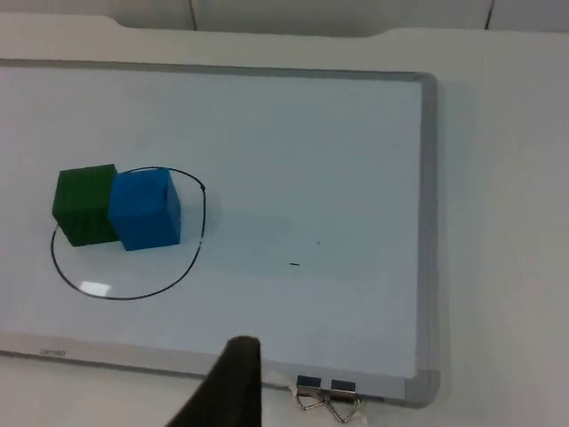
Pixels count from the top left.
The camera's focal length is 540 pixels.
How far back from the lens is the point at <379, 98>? Approx. 59.5 cm.
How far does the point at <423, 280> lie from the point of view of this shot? Approx. 43.9 cm.
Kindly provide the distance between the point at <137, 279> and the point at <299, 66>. Approx. 34.0 cm.
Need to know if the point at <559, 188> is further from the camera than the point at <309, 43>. Nope.
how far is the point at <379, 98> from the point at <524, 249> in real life Approx. 23.3 cm.
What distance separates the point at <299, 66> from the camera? Approx. 65.5 cm.
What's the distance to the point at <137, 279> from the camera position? Approx. 46.0 cm.
